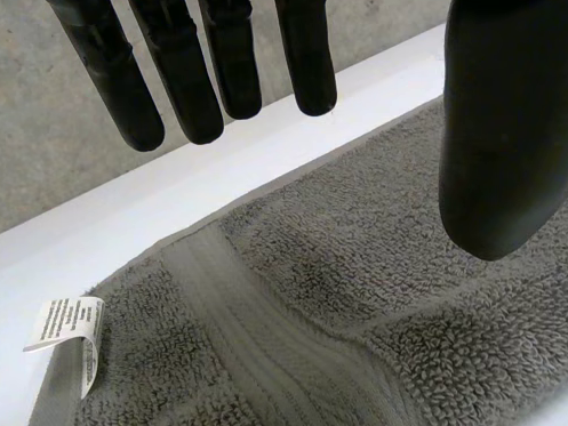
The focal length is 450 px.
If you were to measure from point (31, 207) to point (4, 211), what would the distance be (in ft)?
0.097

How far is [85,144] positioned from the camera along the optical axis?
0.568 meters

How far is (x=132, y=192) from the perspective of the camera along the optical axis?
20.75 inches

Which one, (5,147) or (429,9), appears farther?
(429,9)

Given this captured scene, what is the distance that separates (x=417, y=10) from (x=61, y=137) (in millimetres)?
576

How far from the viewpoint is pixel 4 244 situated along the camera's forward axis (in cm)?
51.9

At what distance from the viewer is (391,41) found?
0.713 metres

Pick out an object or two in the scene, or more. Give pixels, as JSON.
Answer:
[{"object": "white label", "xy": [64, 323]}]

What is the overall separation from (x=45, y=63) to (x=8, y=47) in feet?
0.127

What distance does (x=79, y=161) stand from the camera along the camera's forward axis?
22.49 inches

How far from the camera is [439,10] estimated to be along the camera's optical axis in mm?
737

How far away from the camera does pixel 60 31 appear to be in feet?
1.720

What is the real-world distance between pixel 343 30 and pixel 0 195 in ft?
1.706

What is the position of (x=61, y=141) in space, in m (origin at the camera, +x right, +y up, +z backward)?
(-0.274, 0.089, -0.556)

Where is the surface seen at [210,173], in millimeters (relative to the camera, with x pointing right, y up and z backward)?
(-78, 43, -485)

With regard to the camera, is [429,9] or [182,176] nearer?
[182,176]

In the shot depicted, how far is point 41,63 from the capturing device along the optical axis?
0.526 meters
